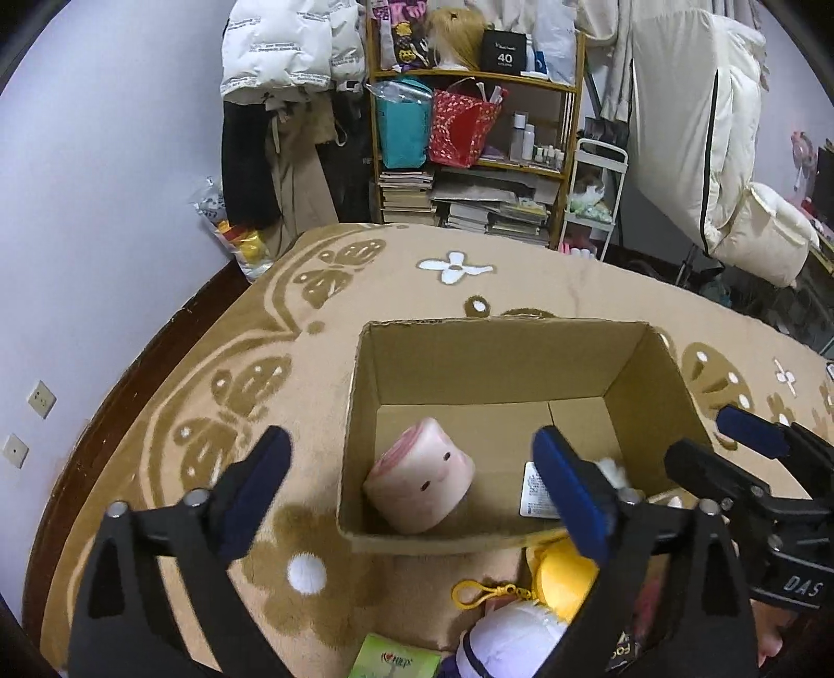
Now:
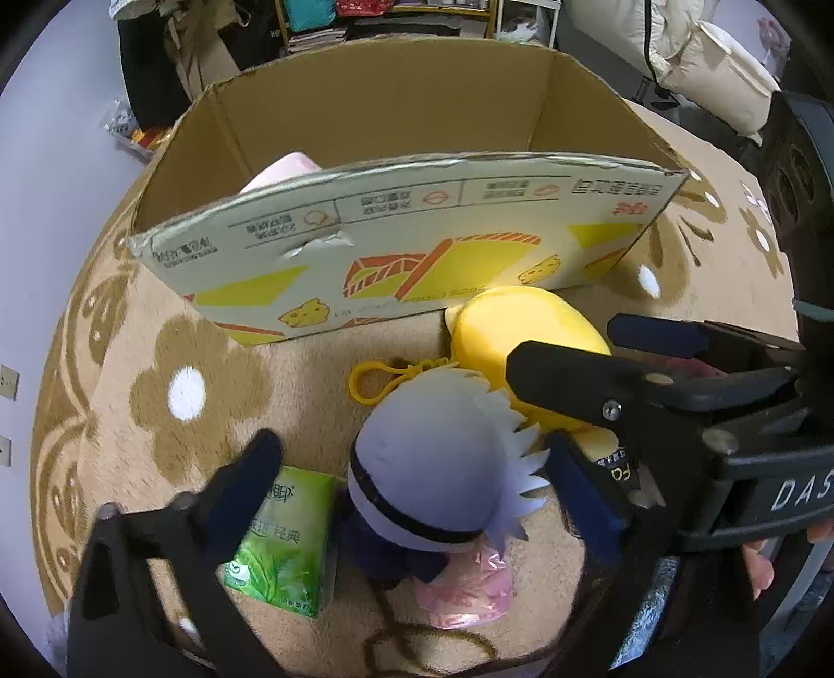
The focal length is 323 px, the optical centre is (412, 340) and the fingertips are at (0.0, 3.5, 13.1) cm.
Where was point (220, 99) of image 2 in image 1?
[372, 339]
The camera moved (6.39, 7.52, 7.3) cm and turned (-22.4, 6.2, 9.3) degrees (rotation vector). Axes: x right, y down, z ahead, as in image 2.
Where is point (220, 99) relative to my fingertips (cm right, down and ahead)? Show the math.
In image 1: (372, 339)
Lens distortion: too large to triangulate
Estimated depth ≈ 13.4 cm
Right of the camera ≈ -12.3 cm
Down from the camera ≈ -15.4 cm
From the fingertips = (right, down, depth) - fingertips = (-12.3, -15.4, 13.4) - (0.0, 3.5, 13.1) = (-12.3, -18.9, 0.3) cm
Would the fingertips close on that exact spot? no
